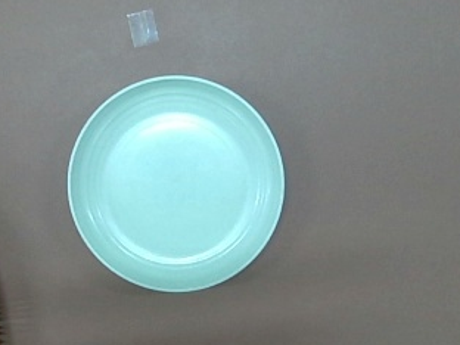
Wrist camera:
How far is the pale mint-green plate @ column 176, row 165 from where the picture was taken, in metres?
approx. 0.538 m
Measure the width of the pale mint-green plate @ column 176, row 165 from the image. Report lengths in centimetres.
approx. 19.7 cm
